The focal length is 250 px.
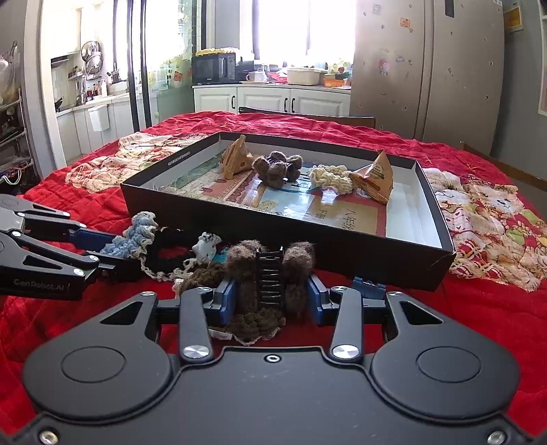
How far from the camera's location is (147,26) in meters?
1.367

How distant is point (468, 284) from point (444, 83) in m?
1.363

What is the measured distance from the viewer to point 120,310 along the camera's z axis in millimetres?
71

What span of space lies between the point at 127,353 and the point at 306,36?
2.434m

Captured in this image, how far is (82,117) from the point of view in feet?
8.267

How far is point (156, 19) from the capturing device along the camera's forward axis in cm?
149.8

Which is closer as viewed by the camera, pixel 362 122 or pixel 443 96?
pixel 362 122

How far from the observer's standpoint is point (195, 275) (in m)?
0.149

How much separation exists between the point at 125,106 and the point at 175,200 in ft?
8.541

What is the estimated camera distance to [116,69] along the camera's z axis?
2.698 metres

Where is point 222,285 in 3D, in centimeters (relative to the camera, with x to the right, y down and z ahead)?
(-2.2, 3.2, 11.3)

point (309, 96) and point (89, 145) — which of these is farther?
point (89, 145)

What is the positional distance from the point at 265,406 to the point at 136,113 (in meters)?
2.073

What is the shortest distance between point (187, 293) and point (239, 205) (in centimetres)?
18.3

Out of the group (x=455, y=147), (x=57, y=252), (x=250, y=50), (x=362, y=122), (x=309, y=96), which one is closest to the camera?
(x=57, y=252)

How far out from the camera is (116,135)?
2377 mm

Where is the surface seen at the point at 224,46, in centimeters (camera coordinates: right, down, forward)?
(-45.5, -162.0, 203.7)

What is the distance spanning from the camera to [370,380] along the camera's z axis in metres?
0.045

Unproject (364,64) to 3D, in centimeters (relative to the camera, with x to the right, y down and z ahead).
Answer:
(50.0, -81.2, 114.0)

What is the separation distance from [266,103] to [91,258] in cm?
190.0

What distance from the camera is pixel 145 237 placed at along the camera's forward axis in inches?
7.33

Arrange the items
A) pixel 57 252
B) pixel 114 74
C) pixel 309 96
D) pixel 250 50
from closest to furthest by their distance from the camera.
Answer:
1. pixel 57 252
2. pixel 309 96
3. pixel 250 50
4. pixel 114 74
